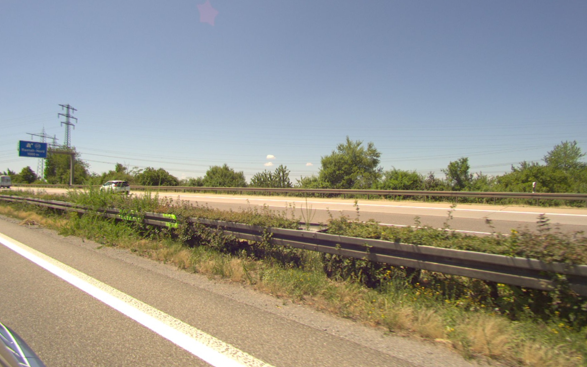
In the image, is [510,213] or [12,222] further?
[510,213]

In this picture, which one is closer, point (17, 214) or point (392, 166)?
point (17, 214)

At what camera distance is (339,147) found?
3248 centimetres

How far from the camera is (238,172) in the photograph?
44.2 m

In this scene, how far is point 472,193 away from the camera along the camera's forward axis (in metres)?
20.3

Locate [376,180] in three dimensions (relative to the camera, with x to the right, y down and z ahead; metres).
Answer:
(7.69, -0.24, 31.26)

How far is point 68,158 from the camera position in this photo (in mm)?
74709

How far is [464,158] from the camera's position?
77.0ft

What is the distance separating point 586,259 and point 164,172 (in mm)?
56809

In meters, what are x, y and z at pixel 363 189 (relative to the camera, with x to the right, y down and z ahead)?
(6.12, 0.46, 29.56)

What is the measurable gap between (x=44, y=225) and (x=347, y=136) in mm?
25859

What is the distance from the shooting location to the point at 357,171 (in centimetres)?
3030

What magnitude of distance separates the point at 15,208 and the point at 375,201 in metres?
21.0

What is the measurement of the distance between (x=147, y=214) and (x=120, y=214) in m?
1.24

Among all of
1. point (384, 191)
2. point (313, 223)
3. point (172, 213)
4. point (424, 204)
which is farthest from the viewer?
point (384, 191)

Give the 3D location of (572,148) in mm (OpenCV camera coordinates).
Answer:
(42455, -5164, 52536)

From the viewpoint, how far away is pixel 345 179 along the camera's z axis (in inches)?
1206

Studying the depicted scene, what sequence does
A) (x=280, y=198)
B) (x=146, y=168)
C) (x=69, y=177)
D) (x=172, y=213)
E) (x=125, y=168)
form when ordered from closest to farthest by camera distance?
(x=172, y=213)
(x=280, y=198)
(x=146, y=168)
(x=125, y=168)
(x=69, y=177)

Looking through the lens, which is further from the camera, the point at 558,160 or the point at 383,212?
the point at 558,160

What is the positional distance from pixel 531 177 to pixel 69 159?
85.3 metres

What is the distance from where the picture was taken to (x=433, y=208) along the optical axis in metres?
17.8

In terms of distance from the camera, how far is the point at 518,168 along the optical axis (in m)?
40.3

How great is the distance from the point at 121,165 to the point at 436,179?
184 ft
